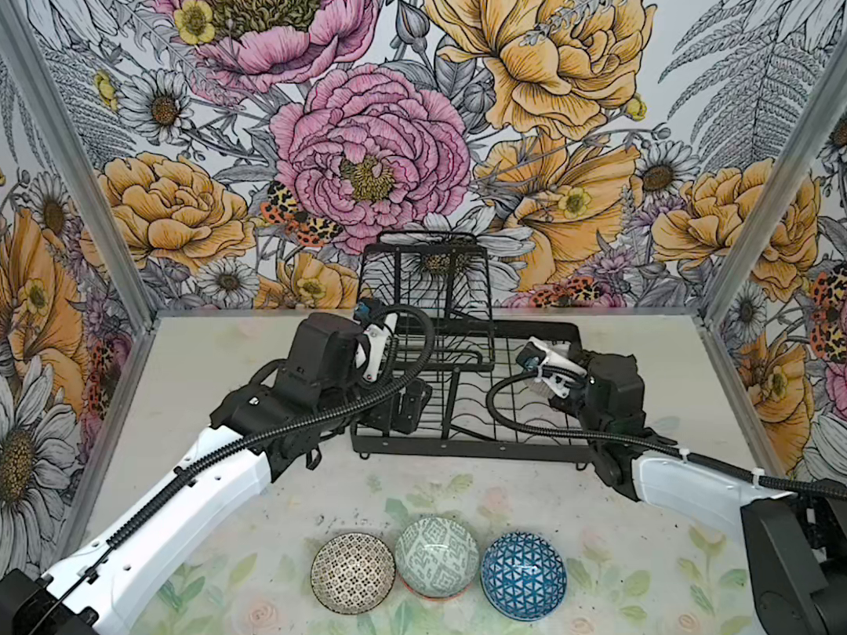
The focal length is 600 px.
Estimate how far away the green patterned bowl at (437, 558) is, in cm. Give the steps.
Actual span ~ 11.6 cm
Edges: (408, 587), (466, 529)
Span in pixels = sqrt((466 - 408)**2 + (587 - 529)**2) = 82 px
Depth = focal length * actual span / span in pixels = 600 * 11.6 / 82 = 84.9 cm
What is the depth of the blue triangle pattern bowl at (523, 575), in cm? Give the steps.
Actual span ~ 11.9 cm
Edges: (491, 543), (555, 607)
Span in pixels = sqrt((555 - 491)**2 + (607 - 543)**2) = 91 px
Depth = focal length * actual span / span in pixels = 600 * 11.9 / 91 = 78.5 cm
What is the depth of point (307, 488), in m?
0.980
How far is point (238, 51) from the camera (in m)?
0.882
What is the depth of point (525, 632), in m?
0.839
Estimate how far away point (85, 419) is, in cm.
105.9
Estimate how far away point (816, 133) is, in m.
0.949
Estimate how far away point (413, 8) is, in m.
0.842
